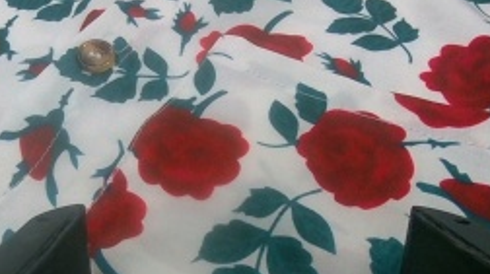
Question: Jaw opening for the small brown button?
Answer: approx. 1.2 cm

